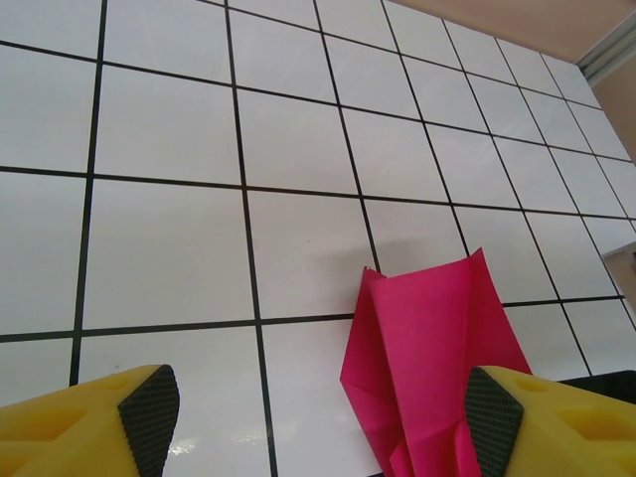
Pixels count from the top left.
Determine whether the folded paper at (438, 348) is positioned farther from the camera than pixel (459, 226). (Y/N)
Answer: N.
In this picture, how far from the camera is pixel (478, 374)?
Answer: 8.8 cm.
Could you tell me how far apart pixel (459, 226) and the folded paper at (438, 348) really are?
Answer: 16.0 cm.
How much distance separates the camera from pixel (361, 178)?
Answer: 34.1 cm.
